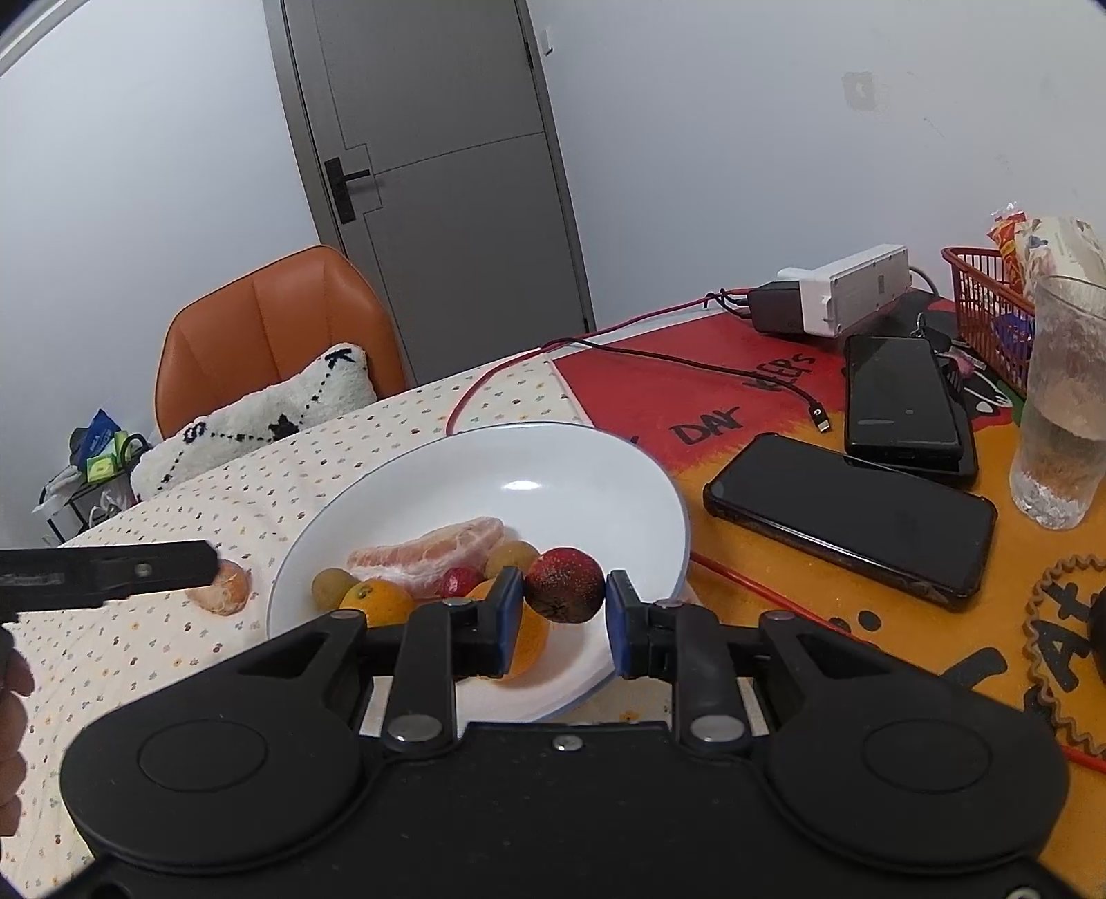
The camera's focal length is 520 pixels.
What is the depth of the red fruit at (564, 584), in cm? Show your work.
Actual size ≈ 2.1 cm
Edge pixels: (564, 548), (564, 622)
Size in pixels = 622 - 548 = 74 px
Distance from the camera = focal length · actual size / size in pixels = 520 · 2.1 / 74 = 14.8 cm
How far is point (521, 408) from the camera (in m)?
0.416
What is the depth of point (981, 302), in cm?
33.3
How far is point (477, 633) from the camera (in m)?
0.095
